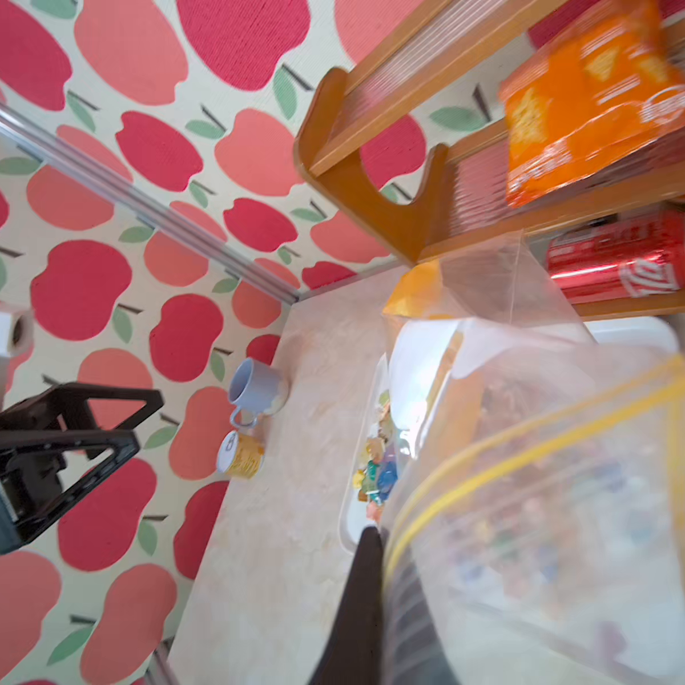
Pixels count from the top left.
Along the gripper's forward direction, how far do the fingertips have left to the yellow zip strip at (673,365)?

22.0 centimeters

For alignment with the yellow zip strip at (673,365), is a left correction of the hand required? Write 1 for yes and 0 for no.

0

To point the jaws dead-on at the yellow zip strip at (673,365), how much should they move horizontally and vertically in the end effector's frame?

right: 25.0 centimeters, then down: 8.2 centimeters

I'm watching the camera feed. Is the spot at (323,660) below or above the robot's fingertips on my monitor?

below

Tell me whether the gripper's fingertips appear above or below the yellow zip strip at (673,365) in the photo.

below

